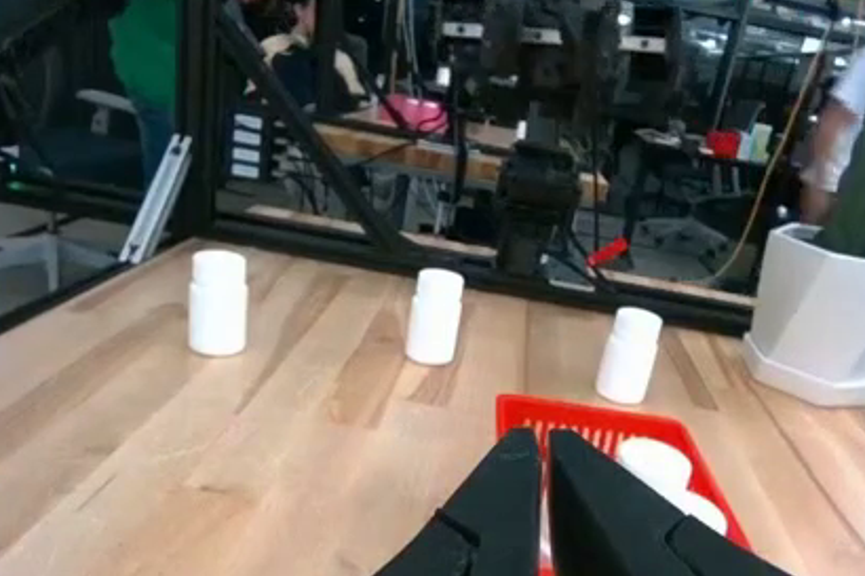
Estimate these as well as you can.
Let's figure out how wide the bottle at (216, 313) is.
(a) 4.0 cm
(b) 2.5 cm
Answer:
a
How long is it, the bottle at (216, 313)?
(a) 1.6 cm
(b) 3.5 cm
(c) 7.7 cm
Answer:
c
Looking at this photo, what's the depth of the bottle at (216, 313)?
(a) 104.3 cm
(b) 49.6 cm
Answer:
b
